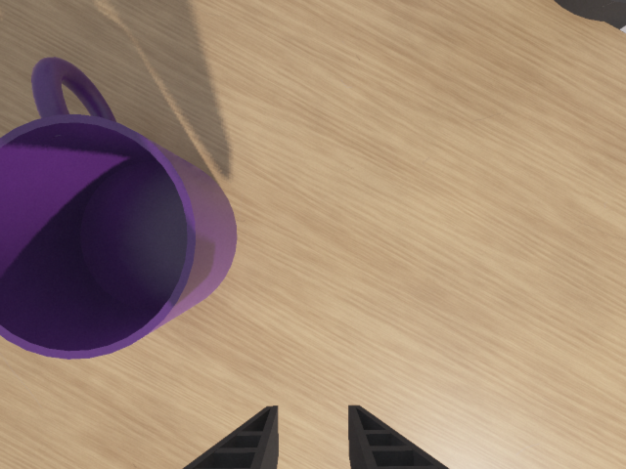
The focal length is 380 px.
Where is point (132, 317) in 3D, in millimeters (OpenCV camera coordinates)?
(-90, 41, 191)

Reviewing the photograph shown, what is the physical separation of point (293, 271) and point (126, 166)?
108 mm

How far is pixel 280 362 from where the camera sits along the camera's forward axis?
214mm

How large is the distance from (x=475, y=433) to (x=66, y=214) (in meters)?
0.249

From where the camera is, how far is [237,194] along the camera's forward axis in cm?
21.4

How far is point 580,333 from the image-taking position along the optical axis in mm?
215

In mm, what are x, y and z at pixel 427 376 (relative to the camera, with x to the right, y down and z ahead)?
(64, 79, 214)

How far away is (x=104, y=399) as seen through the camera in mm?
213

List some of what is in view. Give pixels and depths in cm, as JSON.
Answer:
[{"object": "mug", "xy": [100, 227], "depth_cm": 20.9}]

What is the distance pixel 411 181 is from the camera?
0.702ft

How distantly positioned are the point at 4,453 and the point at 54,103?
0.199 meters

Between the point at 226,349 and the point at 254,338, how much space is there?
0.017 meters

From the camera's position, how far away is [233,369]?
0.214m

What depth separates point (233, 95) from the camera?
21.3 centimetres

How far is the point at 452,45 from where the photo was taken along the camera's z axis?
0.702ft
